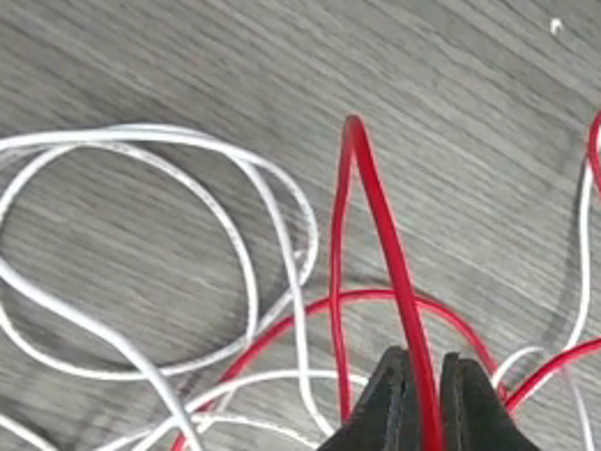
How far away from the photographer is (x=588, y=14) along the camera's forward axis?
0.619ft

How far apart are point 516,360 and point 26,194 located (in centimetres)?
11.3

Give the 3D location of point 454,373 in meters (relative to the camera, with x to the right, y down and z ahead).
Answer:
(0.022, 0.021, 0.127)

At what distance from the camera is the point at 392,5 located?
18.0cm

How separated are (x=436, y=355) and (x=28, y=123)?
98 mm

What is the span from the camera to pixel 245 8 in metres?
0.174

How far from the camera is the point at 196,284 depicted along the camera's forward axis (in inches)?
7.40

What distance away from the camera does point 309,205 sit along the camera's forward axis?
0.188m

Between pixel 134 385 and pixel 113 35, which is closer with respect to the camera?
pixel 113 35

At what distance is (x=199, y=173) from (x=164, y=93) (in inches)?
0.66

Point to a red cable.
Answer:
[385, 224]

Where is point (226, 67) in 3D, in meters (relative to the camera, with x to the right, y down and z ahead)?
(-0.013, -0.030, 0.176)

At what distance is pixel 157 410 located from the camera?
0.194 metres

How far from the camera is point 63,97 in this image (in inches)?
6.78

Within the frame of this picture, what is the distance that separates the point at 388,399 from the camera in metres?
0.116

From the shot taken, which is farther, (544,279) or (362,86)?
(544,279)

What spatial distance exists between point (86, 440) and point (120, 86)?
73 millimetres
